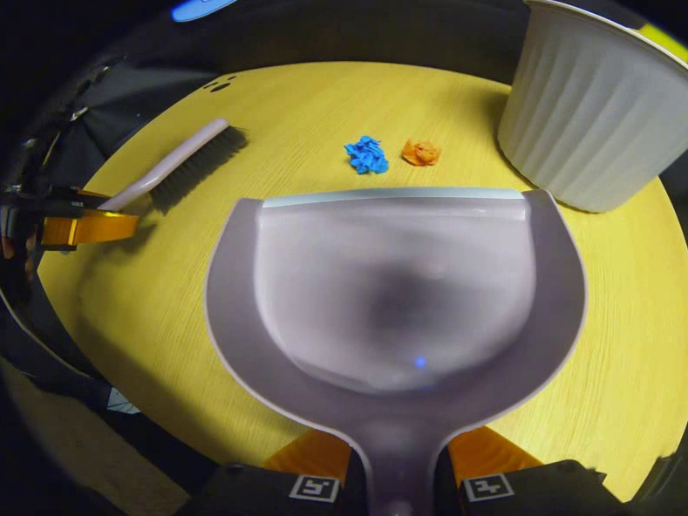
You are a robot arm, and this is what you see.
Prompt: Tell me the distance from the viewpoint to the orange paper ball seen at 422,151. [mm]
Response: 258 mm

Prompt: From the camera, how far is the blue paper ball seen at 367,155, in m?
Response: 0.260 m

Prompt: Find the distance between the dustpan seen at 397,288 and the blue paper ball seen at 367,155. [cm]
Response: 16.9 cm

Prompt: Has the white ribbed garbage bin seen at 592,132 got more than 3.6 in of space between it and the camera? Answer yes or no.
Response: Yes

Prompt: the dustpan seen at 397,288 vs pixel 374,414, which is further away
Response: The dustpan seen at 397,288

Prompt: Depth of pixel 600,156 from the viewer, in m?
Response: 0.152 m

